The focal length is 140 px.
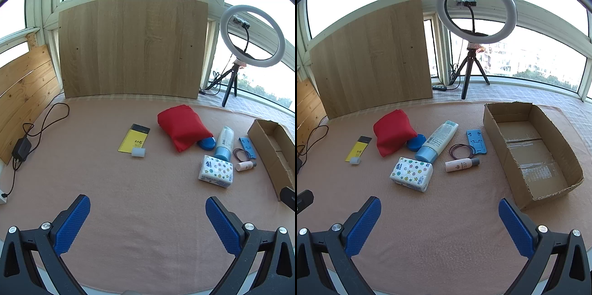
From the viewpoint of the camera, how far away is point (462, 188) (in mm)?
262

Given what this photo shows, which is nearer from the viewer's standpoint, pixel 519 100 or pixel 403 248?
pixel 403 248

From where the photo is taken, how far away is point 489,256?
170mm

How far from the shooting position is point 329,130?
46.1 centimetres

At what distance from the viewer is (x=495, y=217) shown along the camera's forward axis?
216 millimetres

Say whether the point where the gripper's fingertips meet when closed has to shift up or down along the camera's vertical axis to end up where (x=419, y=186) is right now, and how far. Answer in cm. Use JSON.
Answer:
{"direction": "down", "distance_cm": 2.5}

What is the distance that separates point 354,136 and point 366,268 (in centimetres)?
39.7

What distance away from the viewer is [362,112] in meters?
0.507

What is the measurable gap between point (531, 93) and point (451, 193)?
57.7cm

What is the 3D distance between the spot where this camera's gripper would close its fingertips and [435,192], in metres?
0.140

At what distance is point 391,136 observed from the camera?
317 millimetres

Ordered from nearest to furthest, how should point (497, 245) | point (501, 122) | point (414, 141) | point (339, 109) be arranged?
point (497, 245) → point (414, 141) → point (501, 122) → point (339, 109)

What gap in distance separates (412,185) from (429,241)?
0.357 feet

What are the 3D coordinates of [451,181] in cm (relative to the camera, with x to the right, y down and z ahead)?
(1.4, 6.7, 27.4)

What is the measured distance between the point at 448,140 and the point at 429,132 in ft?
0.241

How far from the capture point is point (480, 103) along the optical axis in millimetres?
458

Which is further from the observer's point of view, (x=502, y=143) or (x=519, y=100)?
(x=519, y=100)

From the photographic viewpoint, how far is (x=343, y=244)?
1.84 inches

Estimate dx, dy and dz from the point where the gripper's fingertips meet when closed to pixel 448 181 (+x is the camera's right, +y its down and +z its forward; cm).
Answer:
(1.1, 2.2, 14.8)

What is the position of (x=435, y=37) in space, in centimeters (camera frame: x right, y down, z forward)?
(-2.9, -43.3, 42.5)

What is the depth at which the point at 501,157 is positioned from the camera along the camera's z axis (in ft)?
0.926

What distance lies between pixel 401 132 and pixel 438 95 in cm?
27.0

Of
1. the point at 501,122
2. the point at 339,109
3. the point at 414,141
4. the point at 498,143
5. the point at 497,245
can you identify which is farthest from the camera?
the point at 339,109

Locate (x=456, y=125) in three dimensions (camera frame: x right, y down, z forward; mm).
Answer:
(31, -56, 361)

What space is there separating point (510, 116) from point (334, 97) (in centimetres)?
71.3

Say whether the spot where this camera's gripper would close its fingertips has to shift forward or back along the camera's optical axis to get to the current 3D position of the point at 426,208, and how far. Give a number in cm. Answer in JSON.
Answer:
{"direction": "forward", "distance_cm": 11.4}

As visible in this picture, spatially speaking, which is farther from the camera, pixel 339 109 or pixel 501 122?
pixel 339 109
